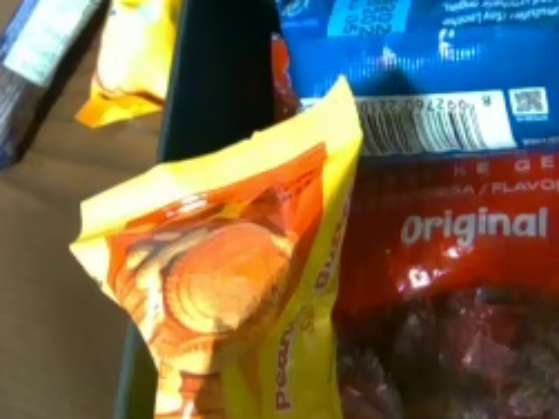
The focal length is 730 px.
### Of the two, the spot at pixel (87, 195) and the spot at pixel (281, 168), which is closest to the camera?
The spot at pixel (281, 168)

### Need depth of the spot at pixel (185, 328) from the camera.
10.7 centimeters

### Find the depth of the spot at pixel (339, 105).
12.7 centimeters

